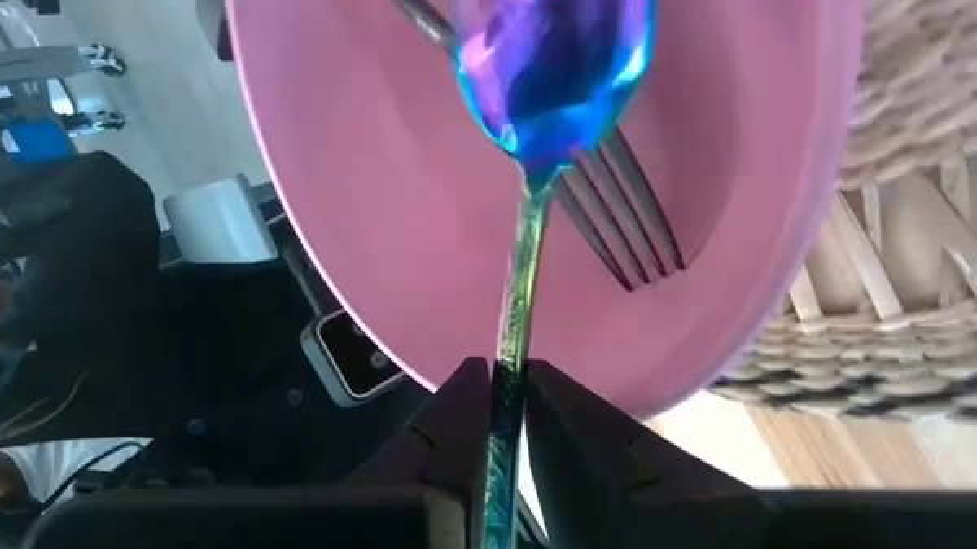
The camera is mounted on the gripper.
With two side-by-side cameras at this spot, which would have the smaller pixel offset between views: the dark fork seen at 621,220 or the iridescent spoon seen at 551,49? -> the dark fork
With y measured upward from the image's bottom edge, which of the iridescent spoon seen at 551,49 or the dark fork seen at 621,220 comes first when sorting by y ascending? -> the dark fork
